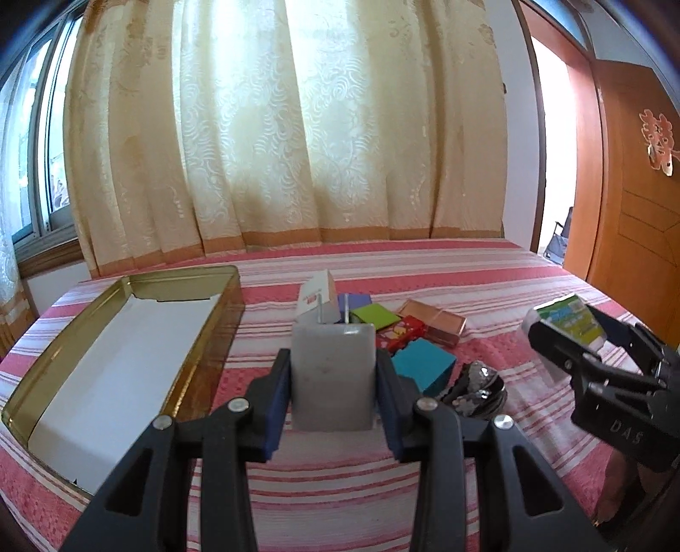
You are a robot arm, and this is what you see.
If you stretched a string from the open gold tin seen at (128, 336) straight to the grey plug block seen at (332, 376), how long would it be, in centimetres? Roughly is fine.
28
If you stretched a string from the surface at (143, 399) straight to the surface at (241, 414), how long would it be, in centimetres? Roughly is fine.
17
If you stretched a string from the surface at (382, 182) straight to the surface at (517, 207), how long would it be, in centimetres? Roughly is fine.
51
